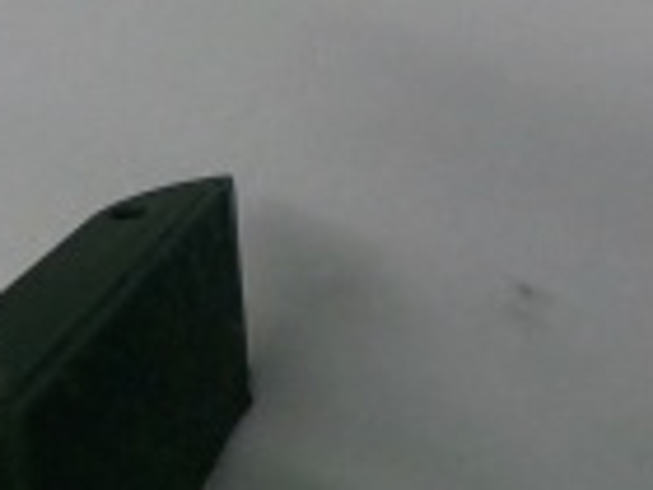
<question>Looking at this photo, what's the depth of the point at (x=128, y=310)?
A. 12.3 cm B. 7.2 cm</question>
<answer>B. 7.2 cm</answer>
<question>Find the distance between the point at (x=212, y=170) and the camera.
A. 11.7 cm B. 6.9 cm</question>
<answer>A. 11.7 cm</answer>
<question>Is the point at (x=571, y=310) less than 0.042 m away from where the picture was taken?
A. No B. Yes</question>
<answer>A. No</answer>
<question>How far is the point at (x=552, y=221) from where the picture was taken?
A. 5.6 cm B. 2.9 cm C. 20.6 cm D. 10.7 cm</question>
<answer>D. 10.7 cm</answer>
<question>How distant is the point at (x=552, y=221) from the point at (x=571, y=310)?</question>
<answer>1.0 cm</answer>
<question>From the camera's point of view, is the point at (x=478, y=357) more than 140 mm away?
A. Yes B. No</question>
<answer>B. No</answer>
